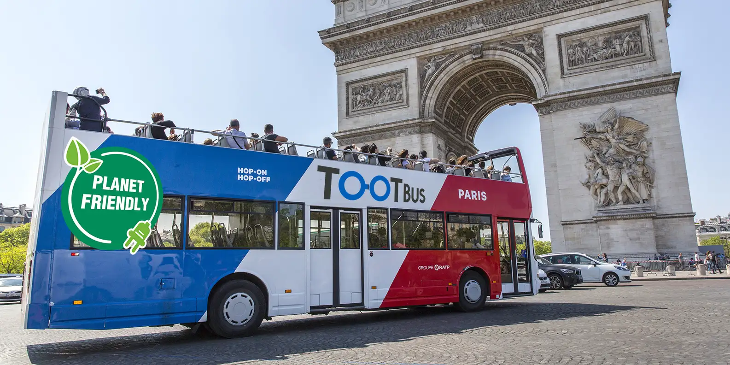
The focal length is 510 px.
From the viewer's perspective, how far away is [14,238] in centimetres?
7069

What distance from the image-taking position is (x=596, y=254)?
77.8 feet

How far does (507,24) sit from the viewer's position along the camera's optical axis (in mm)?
27500

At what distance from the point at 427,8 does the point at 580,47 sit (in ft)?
27.8

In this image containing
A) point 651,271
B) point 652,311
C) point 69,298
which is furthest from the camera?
point 651,271

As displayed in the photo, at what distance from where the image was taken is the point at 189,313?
7457 millimetres

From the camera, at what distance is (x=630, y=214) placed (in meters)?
22.9

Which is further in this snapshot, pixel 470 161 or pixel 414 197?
pixel 470 161

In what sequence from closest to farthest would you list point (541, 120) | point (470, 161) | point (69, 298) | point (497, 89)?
point (69, 298) → point (470, 161) → point (541, 120) → point (497, 89)

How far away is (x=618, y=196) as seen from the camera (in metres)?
23.4

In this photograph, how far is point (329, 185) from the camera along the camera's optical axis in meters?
9.23

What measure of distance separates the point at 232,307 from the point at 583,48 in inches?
917

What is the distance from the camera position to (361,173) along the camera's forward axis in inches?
383

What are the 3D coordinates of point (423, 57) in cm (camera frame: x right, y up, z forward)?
(342, 725, 2972)

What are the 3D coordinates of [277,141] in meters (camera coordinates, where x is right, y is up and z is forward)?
(-1.48, 0.69, 8.68)

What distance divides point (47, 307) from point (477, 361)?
5.23m

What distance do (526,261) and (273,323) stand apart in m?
6.12

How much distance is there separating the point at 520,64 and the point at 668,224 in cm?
1065

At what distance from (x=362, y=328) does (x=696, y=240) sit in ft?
63.6

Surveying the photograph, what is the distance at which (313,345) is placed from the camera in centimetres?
695

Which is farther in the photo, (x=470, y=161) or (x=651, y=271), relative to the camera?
(x=651, y=271)

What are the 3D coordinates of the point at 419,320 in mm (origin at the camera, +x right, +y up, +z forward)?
(1049, -2663, 9898)
